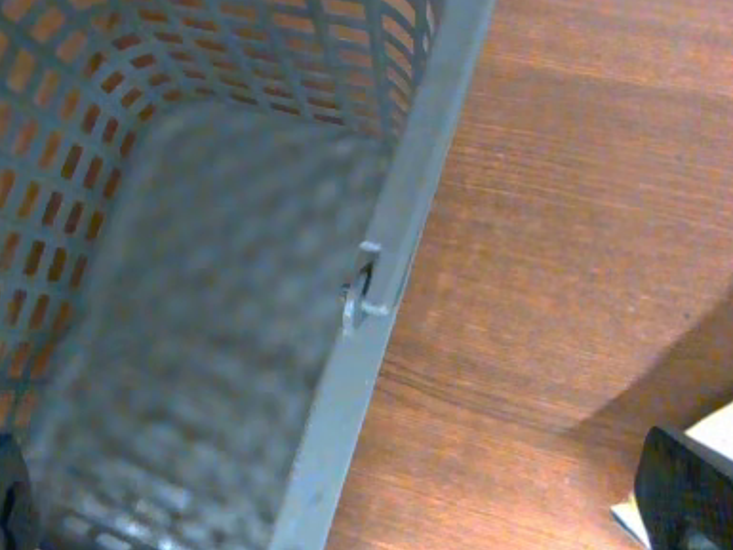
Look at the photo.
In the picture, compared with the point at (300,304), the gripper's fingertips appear lower.
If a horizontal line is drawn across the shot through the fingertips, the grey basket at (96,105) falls above it.
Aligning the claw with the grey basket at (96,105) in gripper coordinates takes 17.9cm left and 3.5cm down.
